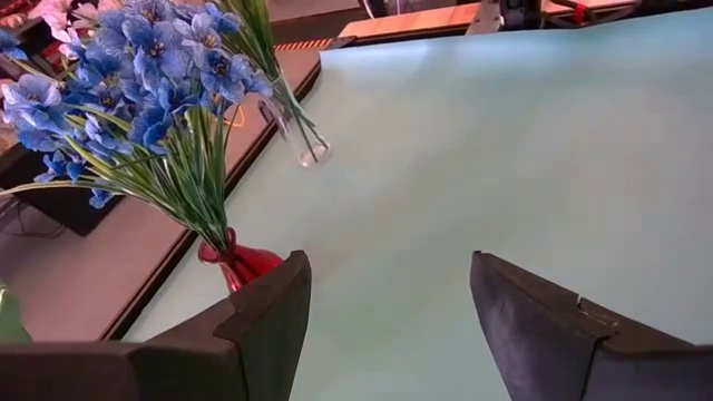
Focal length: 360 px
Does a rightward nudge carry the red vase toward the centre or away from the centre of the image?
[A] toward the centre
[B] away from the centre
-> A
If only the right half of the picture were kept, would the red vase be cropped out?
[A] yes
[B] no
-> A
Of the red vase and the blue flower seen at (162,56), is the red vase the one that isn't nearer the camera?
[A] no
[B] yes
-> B
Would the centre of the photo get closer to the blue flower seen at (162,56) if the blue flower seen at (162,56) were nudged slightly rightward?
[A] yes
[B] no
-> A
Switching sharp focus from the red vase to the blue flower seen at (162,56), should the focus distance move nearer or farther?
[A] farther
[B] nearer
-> B
